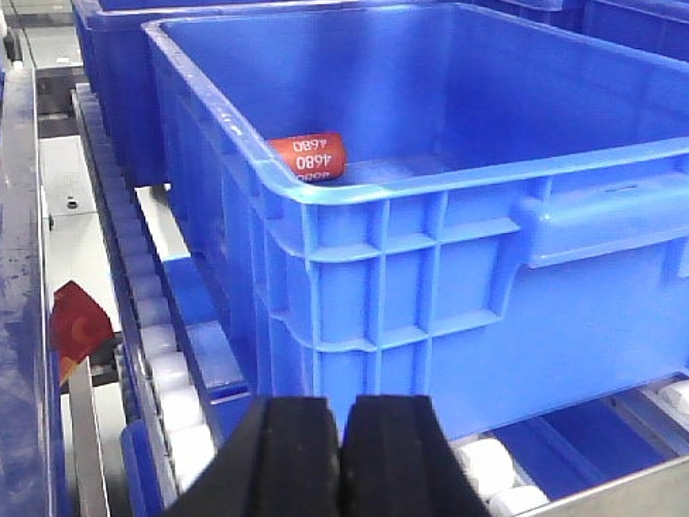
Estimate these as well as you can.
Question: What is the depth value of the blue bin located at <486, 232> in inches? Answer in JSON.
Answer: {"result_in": 12.2}

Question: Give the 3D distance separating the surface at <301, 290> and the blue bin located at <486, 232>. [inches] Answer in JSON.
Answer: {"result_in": 3.4}

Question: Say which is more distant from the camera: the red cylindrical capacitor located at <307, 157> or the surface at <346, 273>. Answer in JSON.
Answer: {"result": "red cylindrical capacitor located at <307, 157>"}

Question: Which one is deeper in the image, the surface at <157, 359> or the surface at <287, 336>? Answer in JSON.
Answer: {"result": "surface at <157, 359>"}

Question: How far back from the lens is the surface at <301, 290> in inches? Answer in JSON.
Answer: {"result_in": 12.2}

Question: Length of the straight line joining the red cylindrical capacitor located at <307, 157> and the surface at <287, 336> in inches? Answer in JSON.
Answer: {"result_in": 13.7}

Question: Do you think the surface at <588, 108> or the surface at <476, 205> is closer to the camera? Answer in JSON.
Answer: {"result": "surface at <476, 205>"}

